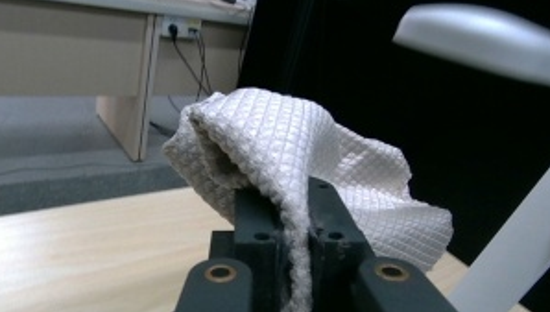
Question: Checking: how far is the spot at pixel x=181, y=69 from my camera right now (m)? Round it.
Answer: Around 1.75 metres

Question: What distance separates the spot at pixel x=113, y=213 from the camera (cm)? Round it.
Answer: Around 49 centimetres

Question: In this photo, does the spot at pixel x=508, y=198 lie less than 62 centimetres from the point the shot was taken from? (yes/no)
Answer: No

